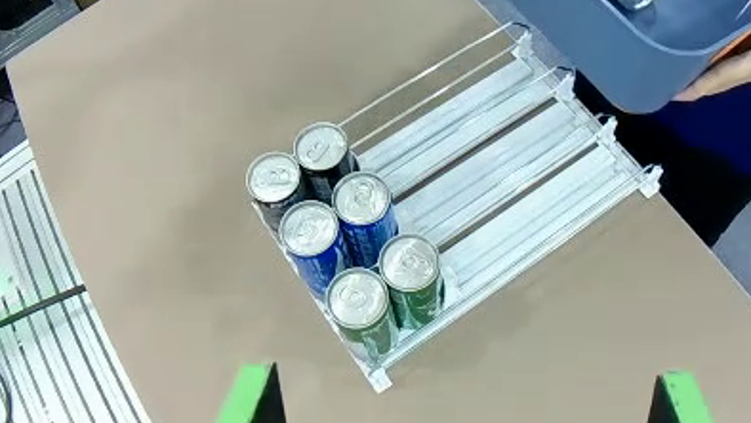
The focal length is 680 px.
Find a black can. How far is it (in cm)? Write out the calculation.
Pixel: (326, 159)
Edges: (304, 171), (351, 150)
Size in the image = sqrt((351 - 304)**2 + (171 - 150)**2) = 51 px
Actual size ~ 4.8 cm
Depth = focal length * actual size / size in the image = 680 * 4.8 / 51 = 64.0 cm
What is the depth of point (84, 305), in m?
0.822
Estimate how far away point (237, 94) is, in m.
0.810
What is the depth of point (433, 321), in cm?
68.2
